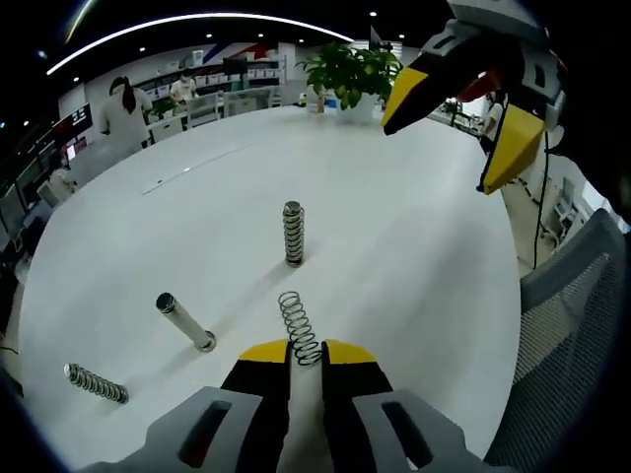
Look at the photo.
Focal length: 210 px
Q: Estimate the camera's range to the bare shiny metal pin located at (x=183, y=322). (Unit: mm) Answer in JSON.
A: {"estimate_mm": 94}
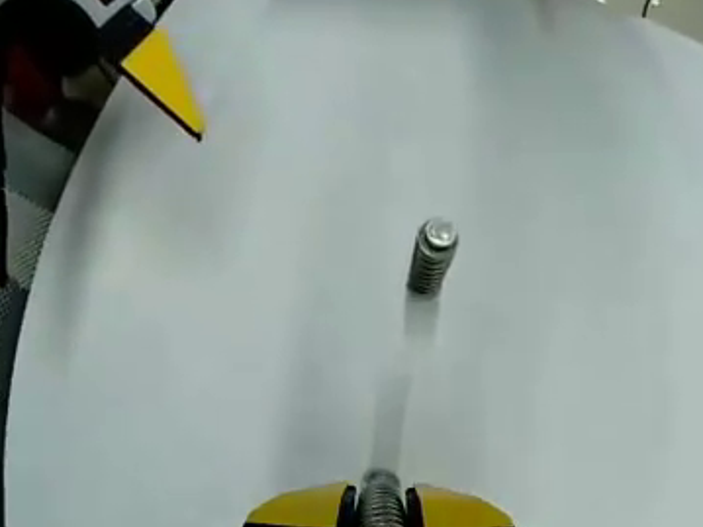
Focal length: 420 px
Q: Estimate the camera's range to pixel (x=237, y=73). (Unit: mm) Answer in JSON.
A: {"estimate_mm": 266}
